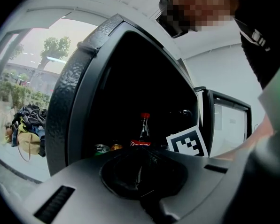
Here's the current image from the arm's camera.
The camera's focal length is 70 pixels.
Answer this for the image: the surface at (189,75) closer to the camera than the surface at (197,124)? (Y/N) N
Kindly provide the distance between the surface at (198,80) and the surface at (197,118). 165.4 cm
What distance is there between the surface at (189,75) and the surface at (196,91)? 58.9 cm
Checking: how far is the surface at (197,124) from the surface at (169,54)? 25.2 cm
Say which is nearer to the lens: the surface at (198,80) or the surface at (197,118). the surface at (197,118)
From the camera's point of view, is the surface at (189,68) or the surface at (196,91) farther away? the surface at (189,68)
